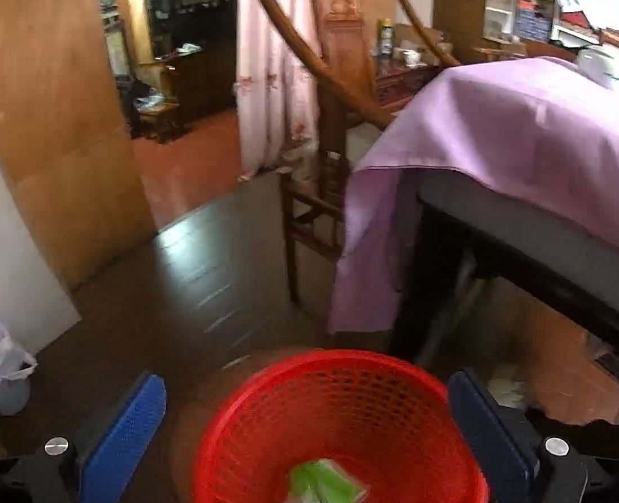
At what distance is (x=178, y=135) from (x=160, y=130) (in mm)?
169

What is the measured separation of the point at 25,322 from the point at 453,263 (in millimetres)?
1170

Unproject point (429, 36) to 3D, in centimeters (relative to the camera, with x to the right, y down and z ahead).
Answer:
(34.6, -63.3, 83.3)

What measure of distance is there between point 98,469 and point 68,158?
4.485ft

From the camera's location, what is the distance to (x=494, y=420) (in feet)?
0.247

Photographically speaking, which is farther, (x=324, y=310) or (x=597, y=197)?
(x=324, y=310)

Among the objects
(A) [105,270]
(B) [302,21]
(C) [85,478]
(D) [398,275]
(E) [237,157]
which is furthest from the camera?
(E) [237,157]

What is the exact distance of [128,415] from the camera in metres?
0.079

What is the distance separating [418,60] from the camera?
194.5 centimetres

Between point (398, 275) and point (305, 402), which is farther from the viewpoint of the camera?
point (398, 275)

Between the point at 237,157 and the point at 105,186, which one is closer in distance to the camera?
the point at 105,186

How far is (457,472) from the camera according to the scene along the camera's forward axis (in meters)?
0.215

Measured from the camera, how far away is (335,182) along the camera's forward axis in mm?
677

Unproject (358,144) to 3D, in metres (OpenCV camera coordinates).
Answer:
(0.104, -0.229, 0.715)

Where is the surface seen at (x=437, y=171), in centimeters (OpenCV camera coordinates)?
(10.7, -6.8, 27.2)

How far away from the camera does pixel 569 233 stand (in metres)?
0.208

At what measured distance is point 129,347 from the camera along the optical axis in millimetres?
921

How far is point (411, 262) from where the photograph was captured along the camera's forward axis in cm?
38.1

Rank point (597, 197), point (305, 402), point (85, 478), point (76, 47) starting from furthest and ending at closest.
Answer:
point (76, 47), point (305, 402), point (597, 197), point (85, 478)

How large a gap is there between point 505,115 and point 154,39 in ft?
11.512

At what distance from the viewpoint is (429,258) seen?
36.4 centimetres

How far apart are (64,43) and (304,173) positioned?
1.046 metres

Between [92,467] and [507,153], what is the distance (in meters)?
0.279
